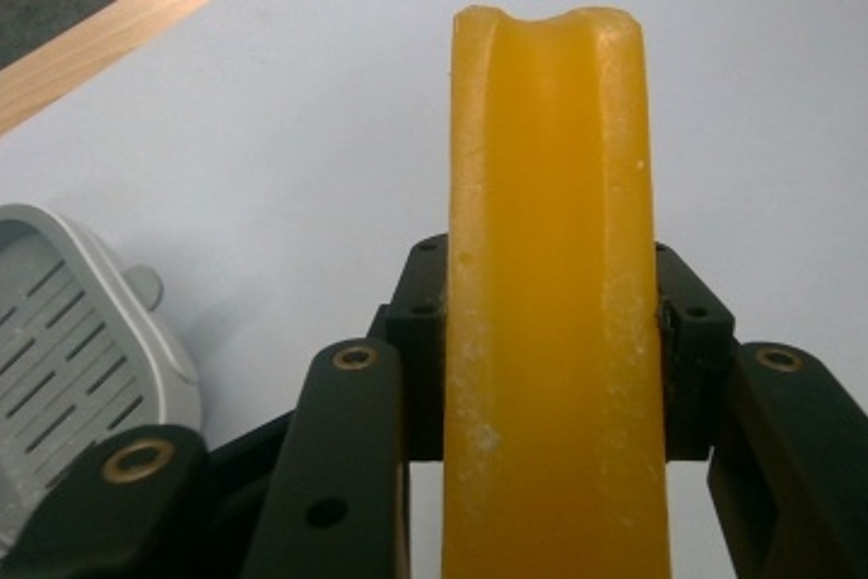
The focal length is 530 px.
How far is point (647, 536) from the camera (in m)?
0.074
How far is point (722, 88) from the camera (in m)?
0.272
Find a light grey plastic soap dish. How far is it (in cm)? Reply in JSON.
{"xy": [92, 370], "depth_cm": 19.4}
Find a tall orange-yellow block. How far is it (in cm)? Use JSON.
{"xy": [555, 503], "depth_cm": 7.4}
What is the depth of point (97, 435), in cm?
19.1
